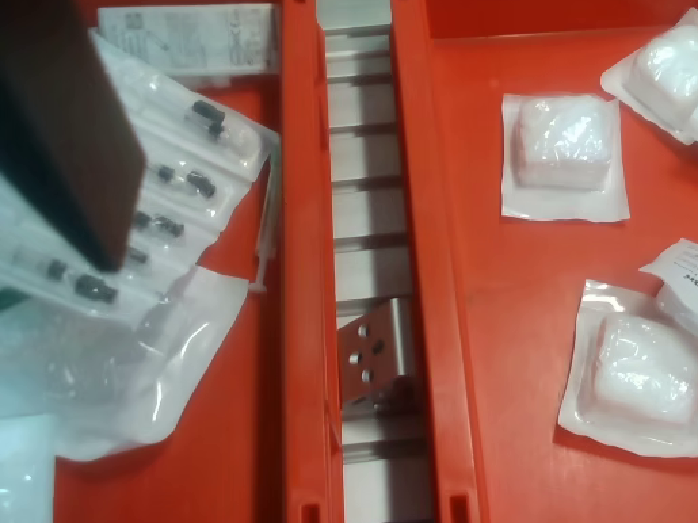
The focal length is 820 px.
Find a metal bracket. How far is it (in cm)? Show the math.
Position in the image: (377, 362)
Opposite edges: (374, 309), (379, 412)
Size in pixels = √((379 - 374)² + (412 - 309)²) = 103 px
True size ≈ 5.2 cm
Depth = focal length × true size / size in pixels = 820 × 5.2 / 103 = 41.4 cm
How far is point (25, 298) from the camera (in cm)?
38.6
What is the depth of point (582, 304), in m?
0.435
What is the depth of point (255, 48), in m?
0.498
